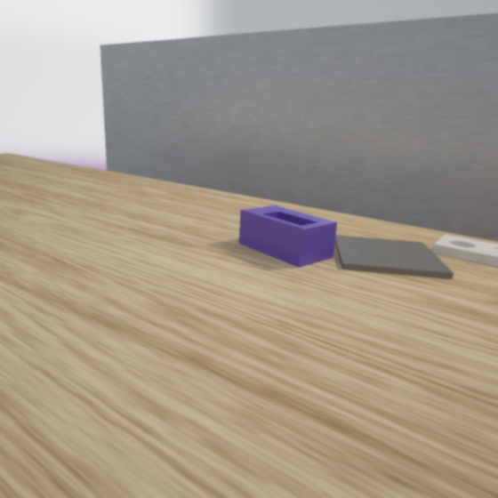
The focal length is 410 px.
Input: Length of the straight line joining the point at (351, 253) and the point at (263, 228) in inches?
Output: 3
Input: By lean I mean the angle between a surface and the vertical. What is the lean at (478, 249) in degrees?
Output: 86
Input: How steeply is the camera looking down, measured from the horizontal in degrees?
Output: 18
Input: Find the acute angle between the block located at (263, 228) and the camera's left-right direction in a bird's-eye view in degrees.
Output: 49
